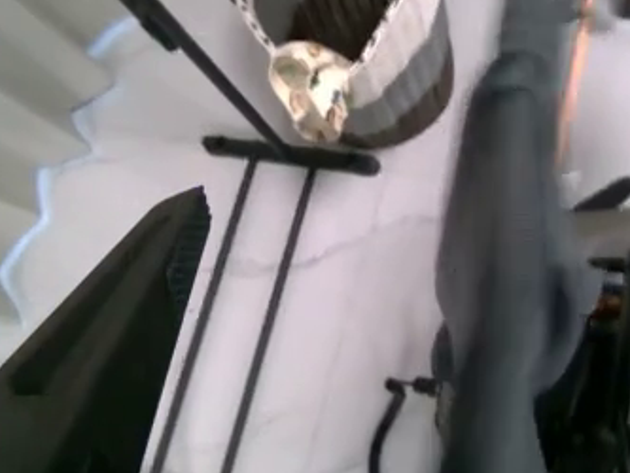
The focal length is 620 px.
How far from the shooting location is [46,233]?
1513 mm

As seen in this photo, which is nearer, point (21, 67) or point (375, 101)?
point (375, 101)

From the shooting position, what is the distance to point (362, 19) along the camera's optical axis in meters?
1.334

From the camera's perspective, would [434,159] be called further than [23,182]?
No

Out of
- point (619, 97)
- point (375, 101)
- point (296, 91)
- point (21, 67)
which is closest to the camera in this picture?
point (296, 91)

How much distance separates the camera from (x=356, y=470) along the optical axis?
113.6cm

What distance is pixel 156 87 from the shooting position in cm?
153.4

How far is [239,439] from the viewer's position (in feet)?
3.991

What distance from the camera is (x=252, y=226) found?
1342 millimetres

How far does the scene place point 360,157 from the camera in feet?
4.205

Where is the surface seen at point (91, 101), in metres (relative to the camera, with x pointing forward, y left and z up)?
(1.576, 0.540, 0.333)

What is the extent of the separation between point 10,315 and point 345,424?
809 mm

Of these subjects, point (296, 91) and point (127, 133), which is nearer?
point (296, 91)

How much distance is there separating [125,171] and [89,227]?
15.3cm

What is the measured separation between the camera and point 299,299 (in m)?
1.264

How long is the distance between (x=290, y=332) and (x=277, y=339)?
0.030 m

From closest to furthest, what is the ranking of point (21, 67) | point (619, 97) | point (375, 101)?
1. point (375, 101)
2. point (619, 97)
3. point (21, 67)

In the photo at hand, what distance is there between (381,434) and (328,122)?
1.962ft

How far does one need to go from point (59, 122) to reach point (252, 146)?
46.5 cm

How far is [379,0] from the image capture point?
131.6 centimetres

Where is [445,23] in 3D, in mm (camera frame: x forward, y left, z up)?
(1083, -236, 385)

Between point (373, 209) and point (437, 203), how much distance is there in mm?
134

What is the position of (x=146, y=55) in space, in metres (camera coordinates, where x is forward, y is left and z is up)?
(1.569, 0.410, 0.447)
